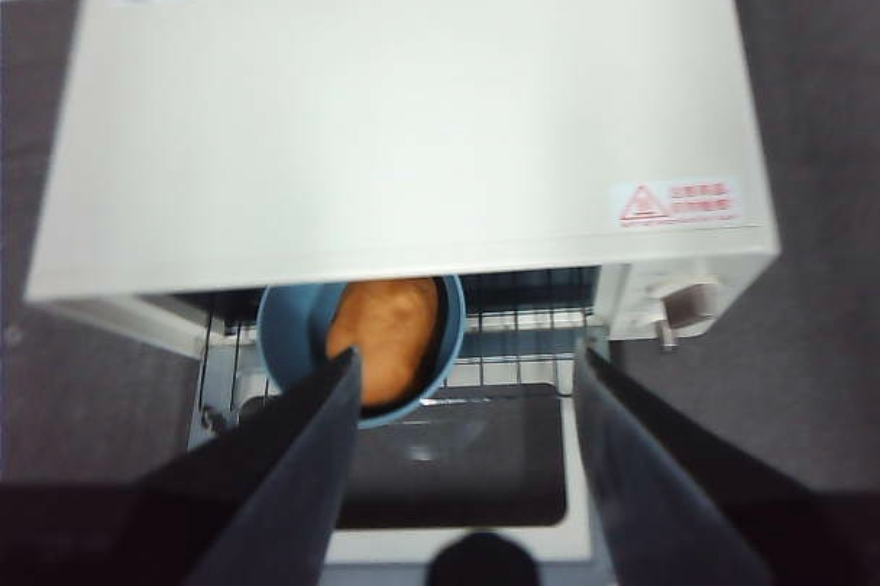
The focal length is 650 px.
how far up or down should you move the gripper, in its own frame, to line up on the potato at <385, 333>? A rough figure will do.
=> Down 11 centimeters.
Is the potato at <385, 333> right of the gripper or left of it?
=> Left.
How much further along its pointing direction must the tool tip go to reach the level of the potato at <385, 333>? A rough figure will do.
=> 20 centimeters.
